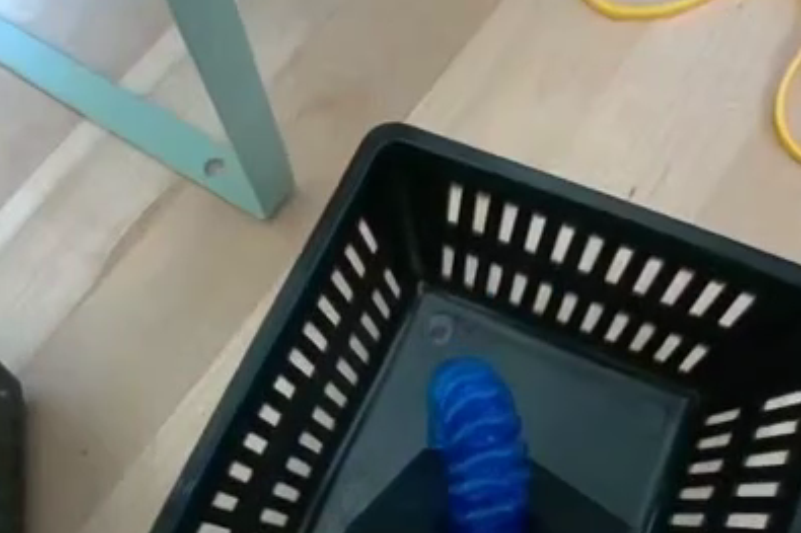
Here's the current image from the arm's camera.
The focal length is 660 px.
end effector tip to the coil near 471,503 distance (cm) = 2
